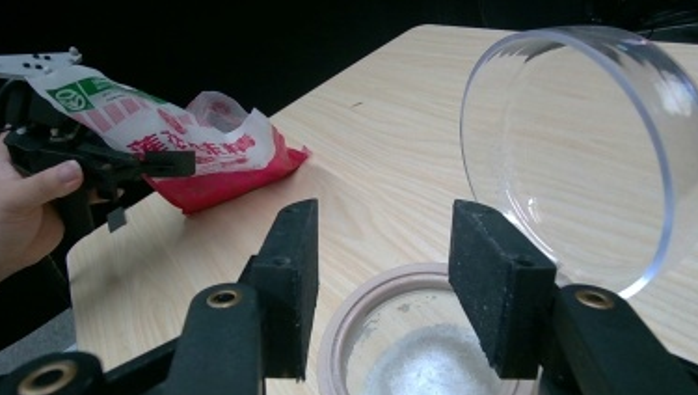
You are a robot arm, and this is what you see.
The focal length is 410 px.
1. What depth does the camera see pixel (291, 265) at? [cm]
It's roughly 7.2cm from the lens.
2. how far is it pixel (326, 172) to pixel (291, 265)
[cm]
That's roughly 34.8cm.
3. What is the depth value of pixel (404, 295)? [cm]
I'd estimate 17.6cm.
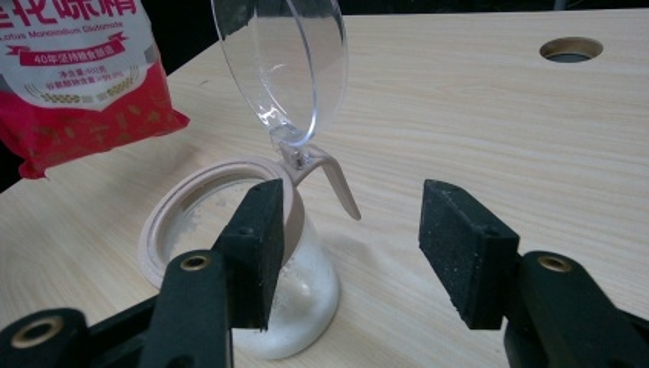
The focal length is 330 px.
4. What depth does the camera see pixel (271, 209) at? [cm]
It's roughly 8.4cm from the lens.
5. how far is it pixel (417, 111) to pixel (271, 209)
[cm]
That's roughly 26.4cm.
6. What is the depth value of pixel (554, 152)? [cm]
I'd estimate 24.0cm.
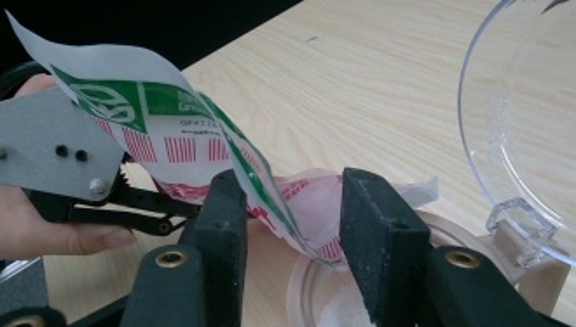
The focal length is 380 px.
7. What depth does the camera see pixel (374, 214) at? [cm]
It's roughly 8.2cm from the lens.
8. how far is it pixel (480, 228) to pixel (374, 214)
[cm]
That's roughly 20.0cm.
9. What is the depth value of pixel (70, 268)? [cm]
I'd estimate 31.1cm.
